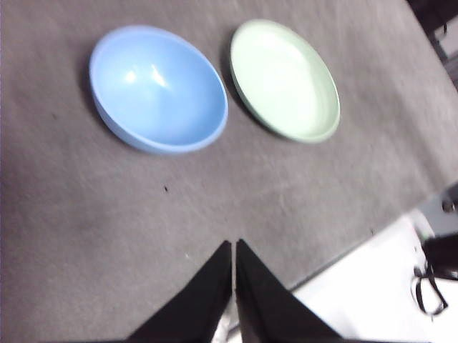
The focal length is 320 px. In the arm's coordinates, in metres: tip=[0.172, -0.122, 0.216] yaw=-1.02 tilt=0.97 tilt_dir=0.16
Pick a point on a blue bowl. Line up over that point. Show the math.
Blue bowl: at (159, 94)
Going straight down, the gripper lands at: (123, 308)
Gap right in the image ≈ 0.000 m
Gap up in the image ≈ 0.220 m
Image right, in the arm's axes = (cos(yaw), sin(yaw)) = (cos(-1.02), sin(-1.02)) = (0.523, -0.852)
Image up, in the arm's axes = (-sin(yaw), cos(yaw)) = (0.852, 0.523)
Move = gap right × image right + gap up × image up = 0.000 × (0.523, -0.852) + 0.220 × (0.852, 0.523) = (0.187, 0.115) m
New position = tip + move = (0.172, -0.122) + (0.187, 0.115) = (0.359, -0.007) m
Length of the move = √(0.187² + 0.115²) = 0.220 m
Lined up to begin with (within 0.02 m)? 0.220 ≥ 0.02, so no
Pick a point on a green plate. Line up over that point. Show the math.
Green plate: at (283, 81)
Going straight down, the gripper lands at: (123, 308)
Gap right in the image ≈ 0.186 m
Gap up in the image ≈ 0.333 m
Image right, in the arm's axes = (cos(yaw), sin(yaw)) = (cos(-1.02), sin(-1.02)) = (0.523, -0.852)
Image up, in the arm's axes = (-sin(yaw), cos(yaw)) = (0.852, 0.523)
Move = gap right × image right + gap up × image up = 0.186 × (0.523, -0.852) + 0.333 × (0.852, 0.523) = (0.381, 0.016) m
New position = tip + move = (0.172, -0.122) + (0.381, 0.016) = (0.553, -0.106) m
Length of the move = √(0.381² + 0.016²) = 0.381 m
Lined up to begin with (within 0.02 m)? 0.381 ≥ 0.02, so no
